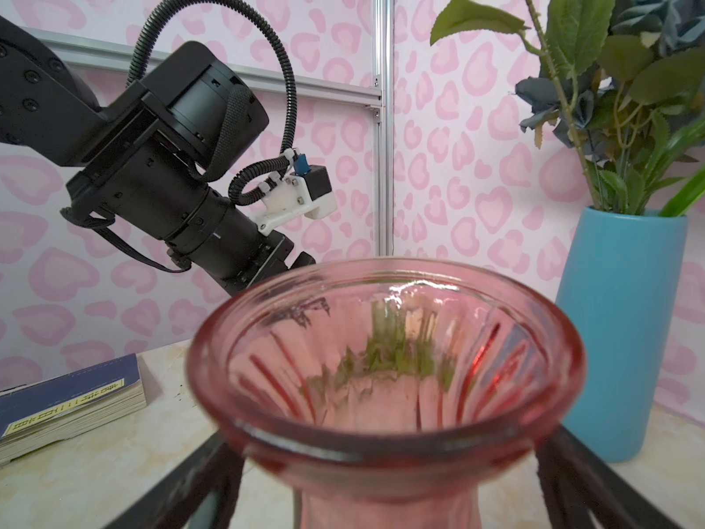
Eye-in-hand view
> in the image, relative to the blue book located at (39, 410), is the stem located at (545, 45) left or right?
A. left B. right
B
> Will moving the gripper forward by 10 cm overshoot the stem located at (545, 45) at the fingertips?
A. No B. Yes
A
> Toward the stem located at (545, 45) in the image: is the blue book located at (39, 410) moved up or down?
A. up B. down
A
